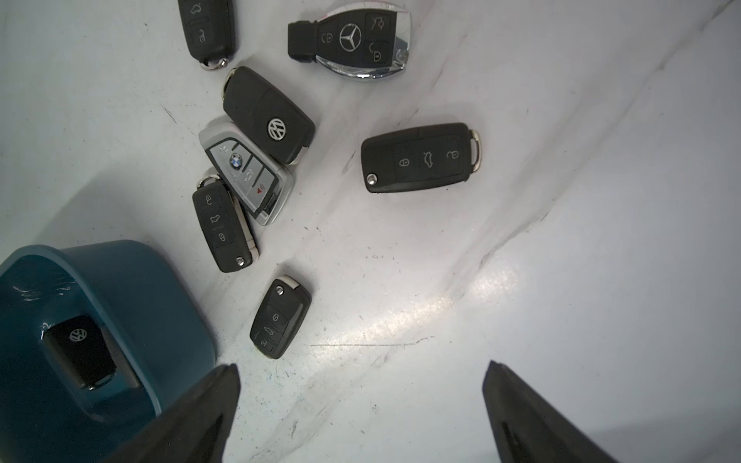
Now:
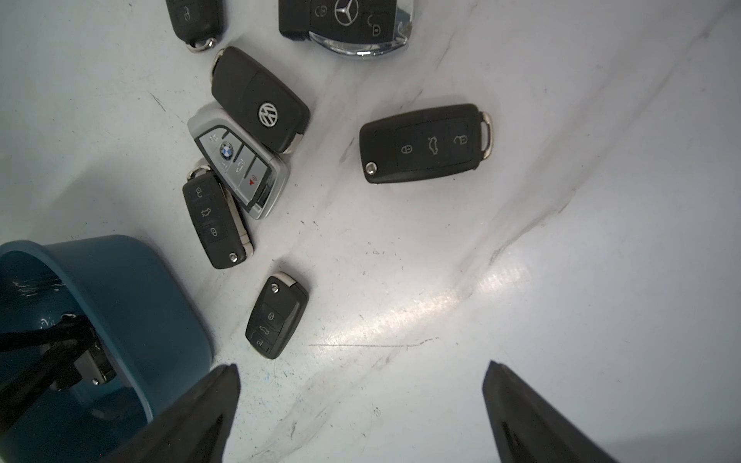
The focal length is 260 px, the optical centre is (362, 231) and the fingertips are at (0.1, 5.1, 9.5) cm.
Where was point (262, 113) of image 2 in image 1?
[271, 127]
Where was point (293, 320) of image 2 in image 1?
[297, 321]
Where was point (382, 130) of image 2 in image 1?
[382, 145]
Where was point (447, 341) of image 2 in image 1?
[441, 340]
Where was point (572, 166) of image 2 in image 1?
[552, 179]
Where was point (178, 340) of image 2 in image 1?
[184, 342]
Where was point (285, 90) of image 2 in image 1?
[293, 107]
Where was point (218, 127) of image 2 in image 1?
[228, 140]
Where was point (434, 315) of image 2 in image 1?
[429, 315]
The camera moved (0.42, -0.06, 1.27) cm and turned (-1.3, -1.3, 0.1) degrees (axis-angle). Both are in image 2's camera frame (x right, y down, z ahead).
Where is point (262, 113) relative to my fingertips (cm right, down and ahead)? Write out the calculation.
Same point in image 1: (271, 127)
Lens distortion: small
With the camera's turn undone = (271, 127) rotated by (1.3, 1.3, -0.1) degrees = (277, 121)
Shift in x = 277 − 262 = 15 px
Pixels from centre = 277 − 362 = -85 px
Depth = (focal length × move right − pixels from centre × move ahead) ÷ shift = (260 × 0.42 − (-85) × 1.27) ÷ 15 = (109.2 − (-107.95)) ÷ 15 = 217.15 ÷ 15 = 14.5 cm
Right of the camera ≈ -5.6 cm
Down from the camera ≈ -6.1 cm
From the fingertips = (right, down, depth) − fingertips = (-5.6, -6.1, 14.5) − (0.1, 5.1, 9.5) = (-5.7, -11.2, 5.0) cm
Is that point where the fingertips would close? no
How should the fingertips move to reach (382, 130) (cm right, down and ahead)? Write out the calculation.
Same point in image 1: (382, 145)
Lens distortion: small
With the camera's turn undone = (382, 145) rotated by (1.3, 1.3, -0.1) degrees = (388, 138)
Shift in y = 138 − 130 = 8 px, too small to triangulate
Depth by eye ≈ 13.9 cm
Right of the camera ≈ 1.1 cm
Down from the camera ≈ -5.0 cm
From the fingertips = (right, down, depth) − fingertips = (1.1, -5.0, 13.9) − (0.1, 5.1, 9.5) = (1.0, -10.1, 4.4) cm
Is that point where the fingertips would close? no
